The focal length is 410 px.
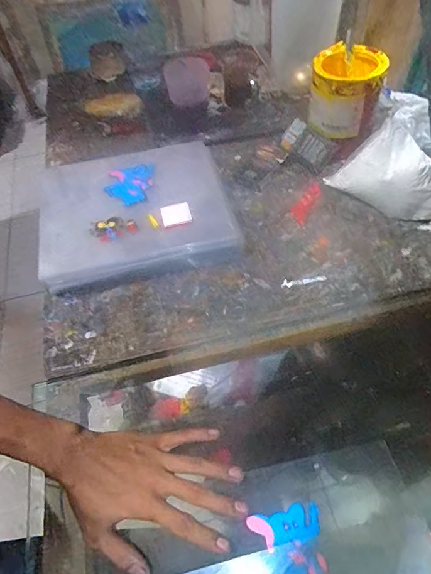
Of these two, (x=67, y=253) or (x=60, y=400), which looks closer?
(x=60, y=400)

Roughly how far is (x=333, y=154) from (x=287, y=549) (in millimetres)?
556

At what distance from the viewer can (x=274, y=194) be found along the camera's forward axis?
672mm

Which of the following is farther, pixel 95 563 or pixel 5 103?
pixel 5 103

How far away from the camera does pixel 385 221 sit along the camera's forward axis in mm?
622

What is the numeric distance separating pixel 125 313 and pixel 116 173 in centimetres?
24.6

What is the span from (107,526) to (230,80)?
768 mm

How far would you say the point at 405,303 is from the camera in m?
0.538

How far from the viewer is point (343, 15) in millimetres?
945

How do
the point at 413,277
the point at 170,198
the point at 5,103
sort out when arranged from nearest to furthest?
the point at 413,277 → the point at 170,198 → the point at 5,103

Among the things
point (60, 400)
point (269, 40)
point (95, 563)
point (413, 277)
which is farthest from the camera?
point (269, 40)

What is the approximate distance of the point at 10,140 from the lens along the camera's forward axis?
2.064 m

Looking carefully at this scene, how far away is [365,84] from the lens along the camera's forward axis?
0.608 metres

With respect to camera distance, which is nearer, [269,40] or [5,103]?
[269,40]

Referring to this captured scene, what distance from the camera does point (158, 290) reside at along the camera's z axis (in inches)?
22.37

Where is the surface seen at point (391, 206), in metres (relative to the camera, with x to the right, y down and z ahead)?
(0.253, -0.116, 0.597)

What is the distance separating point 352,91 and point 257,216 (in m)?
0.228

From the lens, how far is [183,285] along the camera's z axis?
572 millimetres

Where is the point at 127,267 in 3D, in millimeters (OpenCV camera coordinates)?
(-121, -26, 567)

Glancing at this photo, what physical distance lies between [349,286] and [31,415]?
41.3cm

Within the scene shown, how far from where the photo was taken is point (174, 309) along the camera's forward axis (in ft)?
1.821

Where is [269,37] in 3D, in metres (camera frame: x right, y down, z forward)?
(0.103, -0.474, 0.794)

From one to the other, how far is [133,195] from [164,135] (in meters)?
0.194
